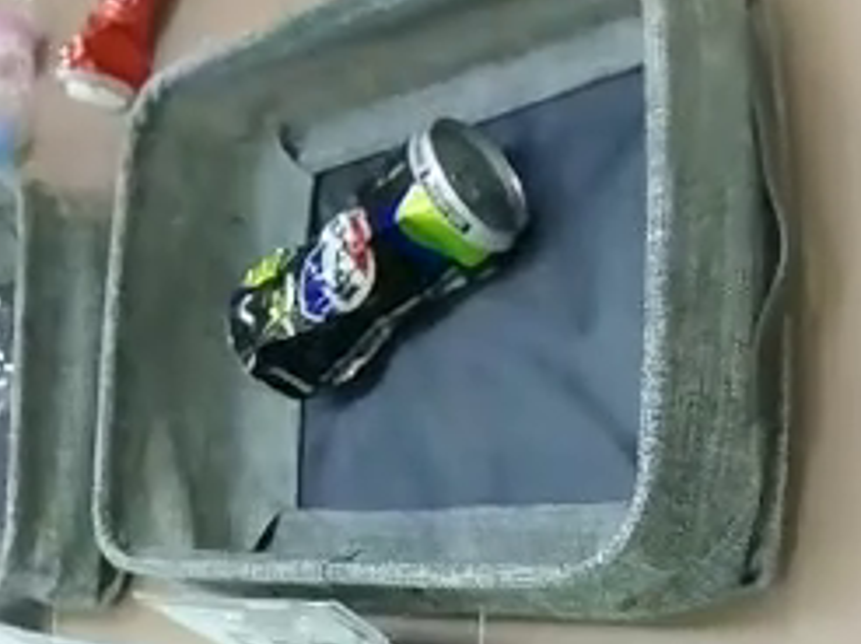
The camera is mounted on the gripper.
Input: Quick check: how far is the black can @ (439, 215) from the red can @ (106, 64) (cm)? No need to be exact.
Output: 33 cm
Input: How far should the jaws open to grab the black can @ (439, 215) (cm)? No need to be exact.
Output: 5 cm
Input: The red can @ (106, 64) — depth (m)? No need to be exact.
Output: 0.72 m
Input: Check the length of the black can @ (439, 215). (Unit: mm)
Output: 137 mm
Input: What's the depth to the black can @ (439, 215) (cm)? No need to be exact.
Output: 46 cm
